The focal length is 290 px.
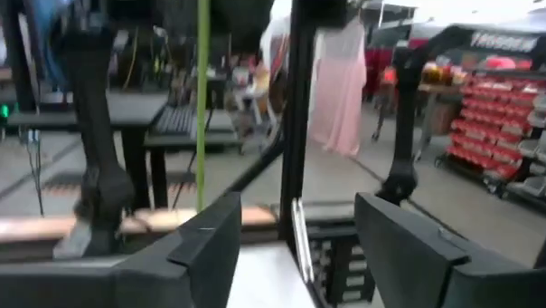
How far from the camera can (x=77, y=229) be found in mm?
554

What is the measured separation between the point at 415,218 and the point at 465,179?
4.392 m

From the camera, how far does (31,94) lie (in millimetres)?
1061

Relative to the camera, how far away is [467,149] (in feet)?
11.875

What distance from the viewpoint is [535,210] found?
2990 mm

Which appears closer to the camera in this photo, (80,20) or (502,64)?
(80,20)

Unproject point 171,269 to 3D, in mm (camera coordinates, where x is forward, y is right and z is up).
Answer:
(56, -20, -22)

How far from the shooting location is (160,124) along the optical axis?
1.334m

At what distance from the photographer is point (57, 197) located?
2.615 meters

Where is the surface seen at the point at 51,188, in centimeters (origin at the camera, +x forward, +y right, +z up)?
(276.0, -212.6, -33.4)

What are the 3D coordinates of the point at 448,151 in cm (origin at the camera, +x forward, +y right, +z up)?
(384.5, 231.4, 2.9)

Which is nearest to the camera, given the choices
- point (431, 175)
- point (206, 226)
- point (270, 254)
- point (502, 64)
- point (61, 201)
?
point (206, 226)

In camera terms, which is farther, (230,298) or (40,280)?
(230,298)

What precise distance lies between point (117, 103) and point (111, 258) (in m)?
1.051

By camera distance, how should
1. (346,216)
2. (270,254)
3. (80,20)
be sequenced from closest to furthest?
1. (80,20)
2. (270,254)
3. (346,216)

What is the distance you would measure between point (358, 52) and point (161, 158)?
3396 millimetres

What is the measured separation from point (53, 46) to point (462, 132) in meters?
4.245

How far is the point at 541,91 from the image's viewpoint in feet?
9.515

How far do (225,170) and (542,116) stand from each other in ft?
10.636

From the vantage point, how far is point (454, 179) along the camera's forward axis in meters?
3.711

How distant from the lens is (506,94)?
10.580ft

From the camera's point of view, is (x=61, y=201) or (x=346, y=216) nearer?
(x=346, y=216)

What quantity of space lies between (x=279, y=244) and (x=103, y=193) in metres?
0.359
